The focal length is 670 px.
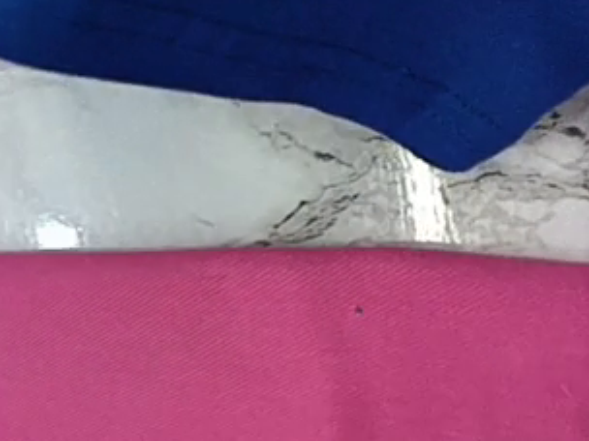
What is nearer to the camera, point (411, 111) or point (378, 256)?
point (411, 111)

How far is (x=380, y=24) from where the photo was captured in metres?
0.116

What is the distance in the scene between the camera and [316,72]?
12.2cm

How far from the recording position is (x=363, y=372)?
0.177 m

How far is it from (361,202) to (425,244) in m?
0.021

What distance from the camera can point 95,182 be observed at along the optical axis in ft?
0.708

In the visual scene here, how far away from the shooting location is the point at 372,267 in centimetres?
17.5

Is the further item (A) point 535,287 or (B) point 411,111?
(A) point 535,287

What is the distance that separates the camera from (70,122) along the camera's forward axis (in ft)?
0.719

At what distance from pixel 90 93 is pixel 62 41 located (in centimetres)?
12.8

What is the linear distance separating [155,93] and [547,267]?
0.128m

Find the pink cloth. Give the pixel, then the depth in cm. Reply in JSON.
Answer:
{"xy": [155, 397], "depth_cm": 20.0}

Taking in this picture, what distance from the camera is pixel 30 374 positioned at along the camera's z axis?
218 mm

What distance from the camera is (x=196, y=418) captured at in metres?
0.196

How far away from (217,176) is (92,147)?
49 millimetres

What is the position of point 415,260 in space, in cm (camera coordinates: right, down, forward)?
(3.2, 1.0, 17.2)

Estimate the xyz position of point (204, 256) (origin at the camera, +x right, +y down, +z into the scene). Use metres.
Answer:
(-0.027, 0.011, 0.196)

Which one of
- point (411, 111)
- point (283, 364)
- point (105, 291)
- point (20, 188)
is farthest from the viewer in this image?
point (20, 188)
